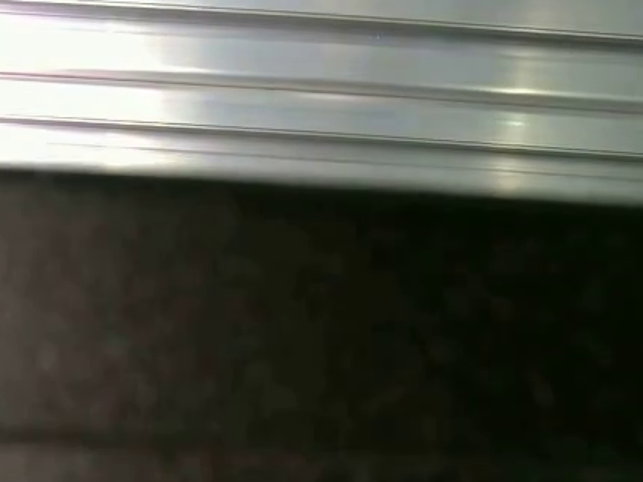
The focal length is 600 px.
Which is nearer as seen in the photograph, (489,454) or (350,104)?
(489,454)

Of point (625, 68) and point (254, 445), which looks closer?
point (254, 445)

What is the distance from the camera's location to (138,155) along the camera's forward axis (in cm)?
19.1

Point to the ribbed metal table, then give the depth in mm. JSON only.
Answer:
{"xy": [275, 3], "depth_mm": 200}

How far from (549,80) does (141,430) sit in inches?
6.56

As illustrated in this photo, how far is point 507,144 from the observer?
199 millimetres

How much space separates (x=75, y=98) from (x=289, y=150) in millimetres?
72

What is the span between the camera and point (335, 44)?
200 millimetres

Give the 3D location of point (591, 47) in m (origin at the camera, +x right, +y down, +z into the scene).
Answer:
(0.087, -0.063, 0.205)

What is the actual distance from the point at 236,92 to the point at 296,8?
0.112 feet

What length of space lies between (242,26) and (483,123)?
0.08 meters

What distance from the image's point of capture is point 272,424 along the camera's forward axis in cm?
15.7

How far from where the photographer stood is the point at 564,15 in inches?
8.08

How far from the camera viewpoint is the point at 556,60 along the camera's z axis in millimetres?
204

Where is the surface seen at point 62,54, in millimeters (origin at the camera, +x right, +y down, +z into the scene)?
(-85, -61, 193)

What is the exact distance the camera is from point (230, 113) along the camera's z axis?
19.5 cm

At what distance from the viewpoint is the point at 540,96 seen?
202 mm
